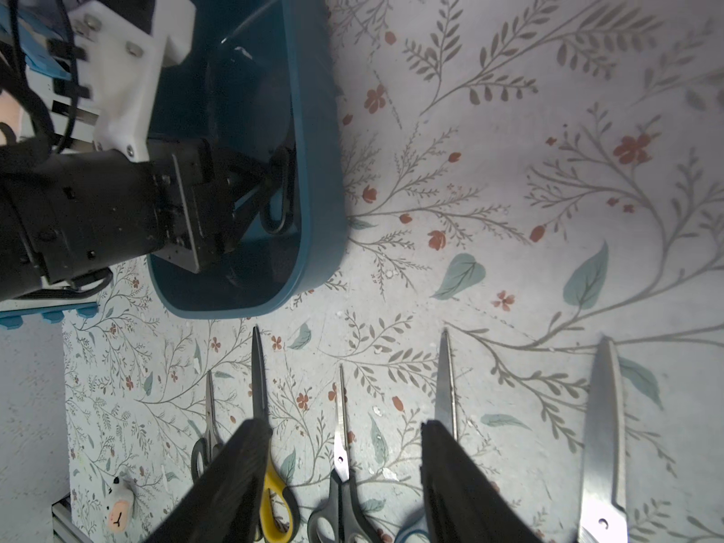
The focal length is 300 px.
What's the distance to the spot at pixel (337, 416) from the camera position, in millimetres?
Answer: 229 mm from the camera.
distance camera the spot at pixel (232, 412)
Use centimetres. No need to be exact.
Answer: Roughly 29 cm from the viewpoint.
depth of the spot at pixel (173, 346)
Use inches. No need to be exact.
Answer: Estimated at 13 in.
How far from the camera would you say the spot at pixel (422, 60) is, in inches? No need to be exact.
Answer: The spot at pixel (422, 60) sits about 8 in away.
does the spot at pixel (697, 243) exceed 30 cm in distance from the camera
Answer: No.
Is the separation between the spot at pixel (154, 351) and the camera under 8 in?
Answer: No.
